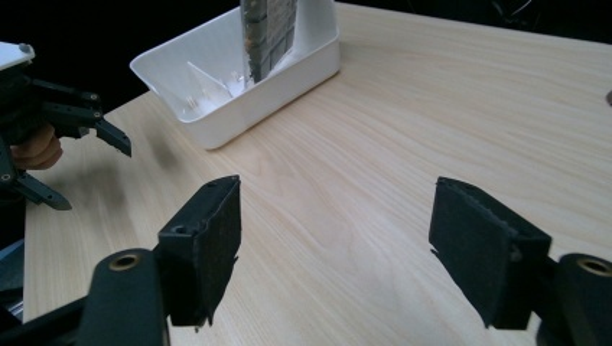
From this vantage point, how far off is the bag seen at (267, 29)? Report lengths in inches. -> 13.5
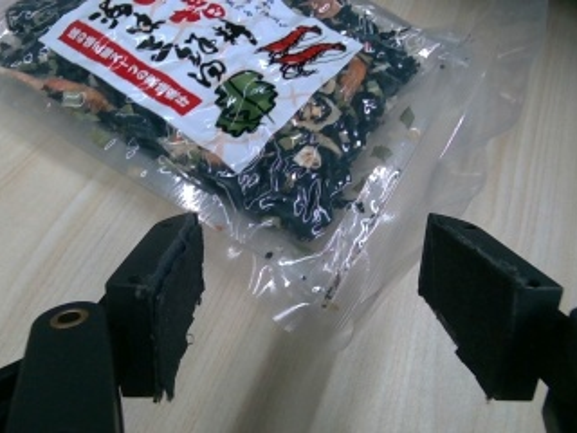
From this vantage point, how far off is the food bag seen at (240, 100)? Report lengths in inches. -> 6.6
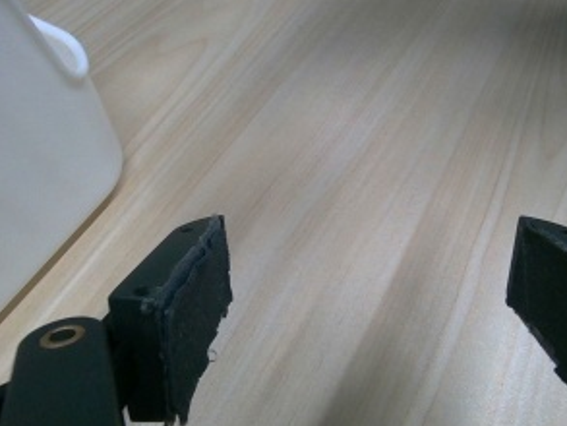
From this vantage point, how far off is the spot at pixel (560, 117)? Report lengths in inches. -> 7.0
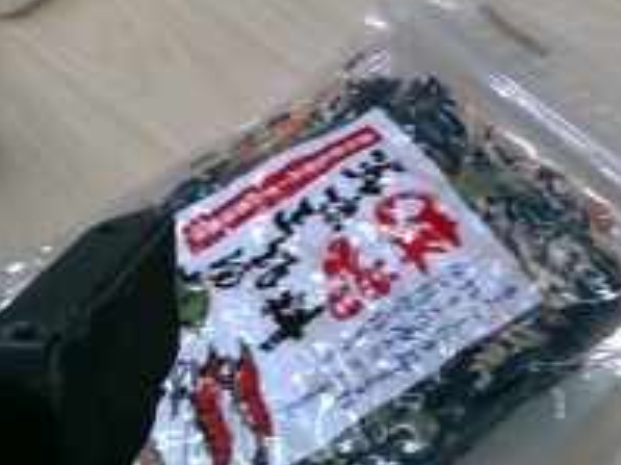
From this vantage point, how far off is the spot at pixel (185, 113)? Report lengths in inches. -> 11.7
